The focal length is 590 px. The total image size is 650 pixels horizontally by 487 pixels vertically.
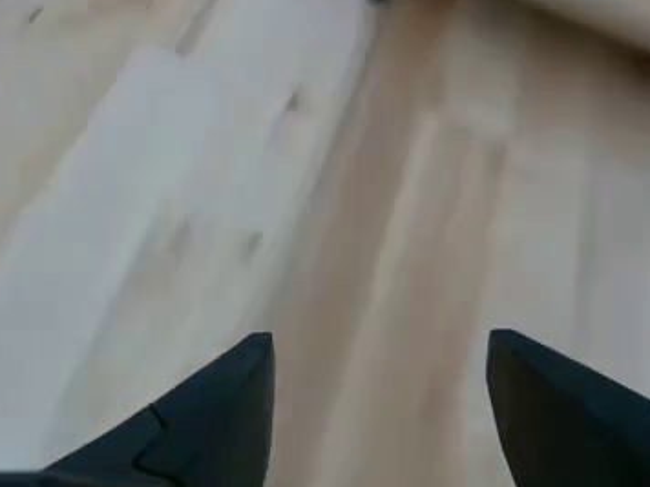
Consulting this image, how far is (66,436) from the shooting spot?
0.185 m

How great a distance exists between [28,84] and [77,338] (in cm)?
11.2

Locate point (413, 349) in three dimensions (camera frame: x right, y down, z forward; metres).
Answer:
(0.034, 0.041, 0.228)

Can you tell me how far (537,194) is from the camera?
0.281m

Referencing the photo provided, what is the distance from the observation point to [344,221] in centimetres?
24.7

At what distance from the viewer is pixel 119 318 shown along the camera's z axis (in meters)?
0.206

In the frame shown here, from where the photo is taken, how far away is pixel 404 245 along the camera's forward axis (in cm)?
24.9

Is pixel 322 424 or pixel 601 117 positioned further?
pixel 601 117

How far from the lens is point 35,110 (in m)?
0.237

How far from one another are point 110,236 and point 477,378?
15.0 centimetres

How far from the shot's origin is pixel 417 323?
233mm

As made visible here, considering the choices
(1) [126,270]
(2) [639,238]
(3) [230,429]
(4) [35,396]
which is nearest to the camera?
(3) [230,429]

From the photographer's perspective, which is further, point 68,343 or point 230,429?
point 68,343

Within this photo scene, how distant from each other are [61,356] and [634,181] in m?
0.276

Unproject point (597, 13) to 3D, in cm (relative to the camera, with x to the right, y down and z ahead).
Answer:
(13.6, -11.4, 29.4)

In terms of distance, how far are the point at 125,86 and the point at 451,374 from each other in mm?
180

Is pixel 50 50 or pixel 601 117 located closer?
pixel 50 50

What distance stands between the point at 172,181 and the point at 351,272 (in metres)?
0.080

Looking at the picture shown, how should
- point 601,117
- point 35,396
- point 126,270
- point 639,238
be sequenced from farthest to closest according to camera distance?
point 601,117
point 639,238
point 126,270
point 35,396

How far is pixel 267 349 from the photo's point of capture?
0.318ft

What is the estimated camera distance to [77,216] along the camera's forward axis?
22.0 cm

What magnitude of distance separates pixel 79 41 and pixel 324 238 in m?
0.138

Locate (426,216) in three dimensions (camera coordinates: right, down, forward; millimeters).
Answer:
(44, -12, 259)
